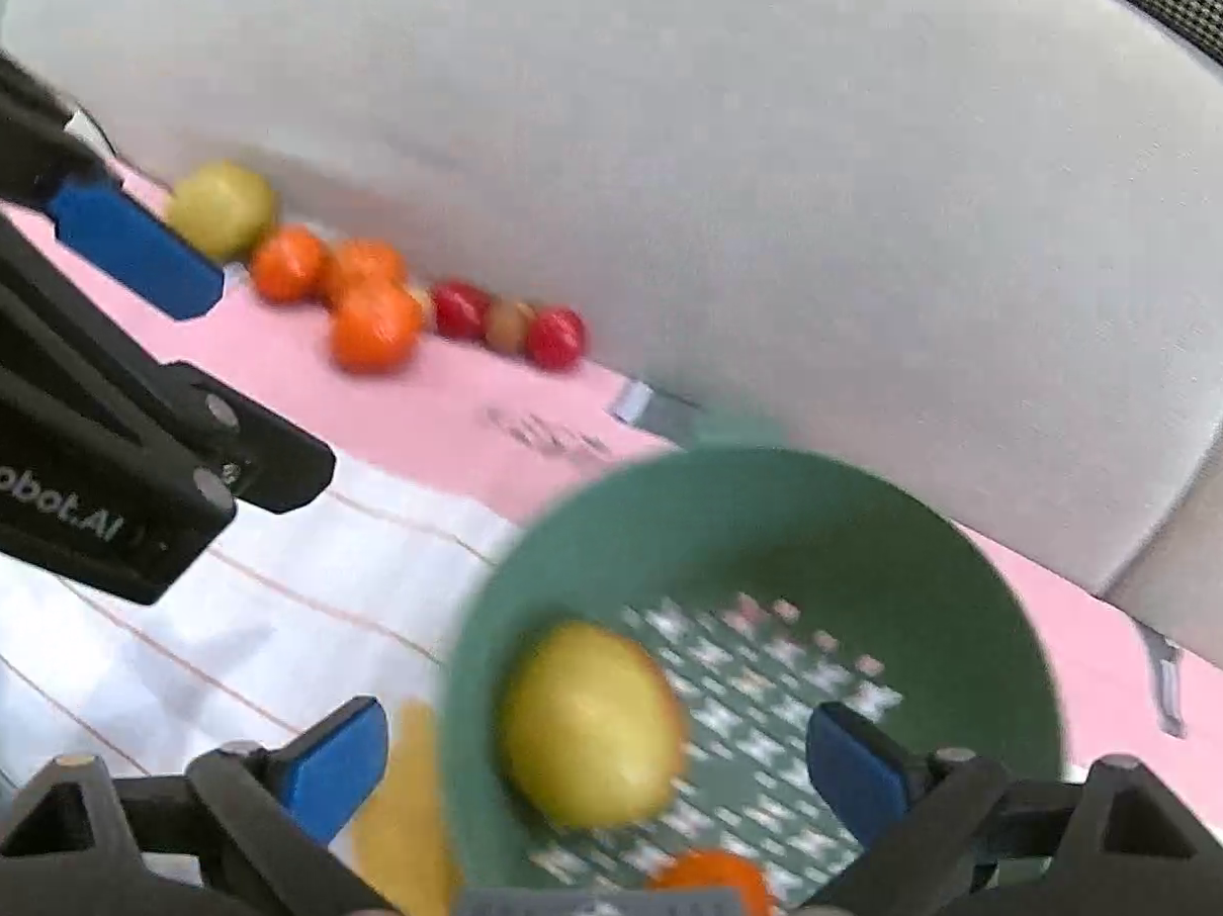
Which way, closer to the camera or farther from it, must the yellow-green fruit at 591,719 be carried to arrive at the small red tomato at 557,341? farther
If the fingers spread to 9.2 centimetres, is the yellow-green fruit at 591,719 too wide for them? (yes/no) no
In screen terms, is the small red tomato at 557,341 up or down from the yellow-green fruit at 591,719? up
